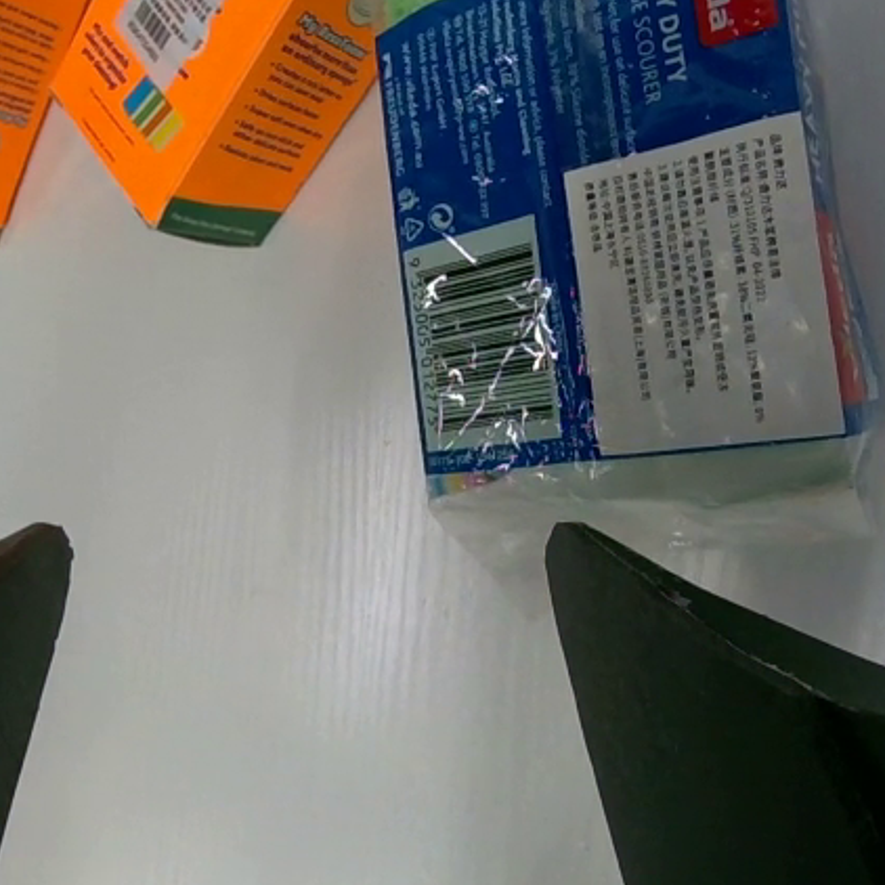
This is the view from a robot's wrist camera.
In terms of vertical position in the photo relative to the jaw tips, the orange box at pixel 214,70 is further up.
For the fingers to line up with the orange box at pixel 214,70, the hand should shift 2.5 centimeters left.
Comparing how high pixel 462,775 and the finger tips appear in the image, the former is lower.
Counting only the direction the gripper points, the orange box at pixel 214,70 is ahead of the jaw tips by 13.0 centimeters.
